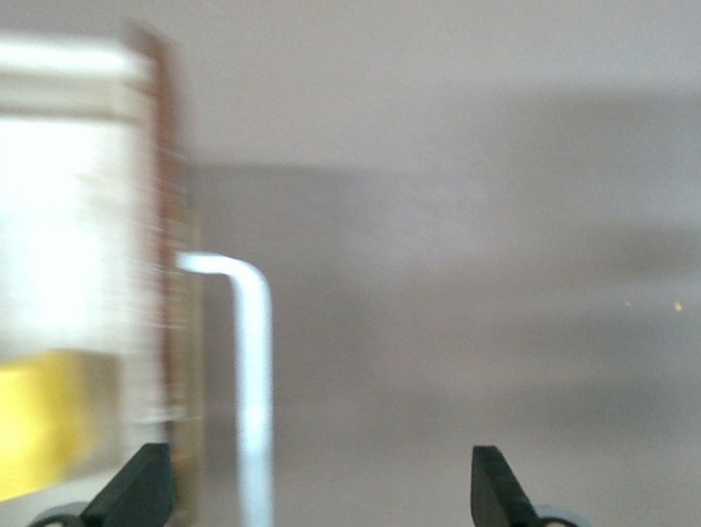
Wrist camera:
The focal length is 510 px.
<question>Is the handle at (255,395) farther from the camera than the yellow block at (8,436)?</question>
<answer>yes</answer>
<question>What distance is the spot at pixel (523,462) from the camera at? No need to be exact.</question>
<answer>395 mm</answer>
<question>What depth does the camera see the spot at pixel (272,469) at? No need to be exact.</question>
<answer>370 mm</answer>
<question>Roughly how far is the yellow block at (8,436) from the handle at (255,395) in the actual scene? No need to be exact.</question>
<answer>178 mm</answer>
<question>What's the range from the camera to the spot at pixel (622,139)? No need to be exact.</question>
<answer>410 mm</answer>
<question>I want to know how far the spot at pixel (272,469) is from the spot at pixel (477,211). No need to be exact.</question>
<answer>246 mm</answer>
